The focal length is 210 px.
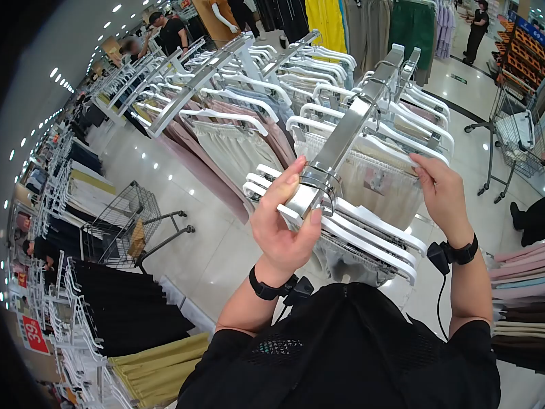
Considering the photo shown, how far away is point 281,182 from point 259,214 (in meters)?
0.045

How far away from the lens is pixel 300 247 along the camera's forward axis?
244mm

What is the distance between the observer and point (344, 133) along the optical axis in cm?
23.7

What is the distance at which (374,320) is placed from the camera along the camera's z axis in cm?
26.6

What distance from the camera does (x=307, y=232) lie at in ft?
0.758

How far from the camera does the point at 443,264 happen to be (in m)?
0.270

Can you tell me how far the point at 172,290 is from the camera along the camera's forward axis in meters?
1.754

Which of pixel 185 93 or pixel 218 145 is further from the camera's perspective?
pixel 218 145

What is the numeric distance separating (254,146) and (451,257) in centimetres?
53.7

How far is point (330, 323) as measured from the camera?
283mm

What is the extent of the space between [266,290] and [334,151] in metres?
0.227

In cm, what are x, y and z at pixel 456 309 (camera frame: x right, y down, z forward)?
(37.4, 22.3, 26.6)

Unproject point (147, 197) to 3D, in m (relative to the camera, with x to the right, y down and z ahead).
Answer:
(-1.098, -0.062, 1.583)

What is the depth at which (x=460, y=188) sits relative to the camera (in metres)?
0.236

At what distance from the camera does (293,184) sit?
0.226m

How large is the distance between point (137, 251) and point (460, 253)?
2001mm

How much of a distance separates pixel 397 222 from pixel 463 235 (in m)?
0.268

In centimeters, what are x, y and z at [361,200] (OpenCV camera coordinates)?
(23.5, -1.3, 52.2)

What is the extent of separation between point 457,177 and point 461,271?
177mm
